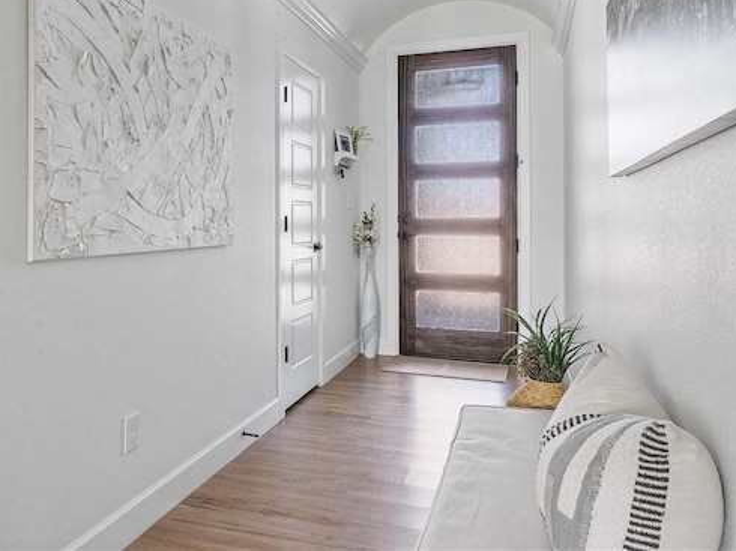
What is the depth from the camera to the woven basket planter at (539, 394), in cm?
215.0
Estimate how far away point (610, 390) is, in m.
1.227
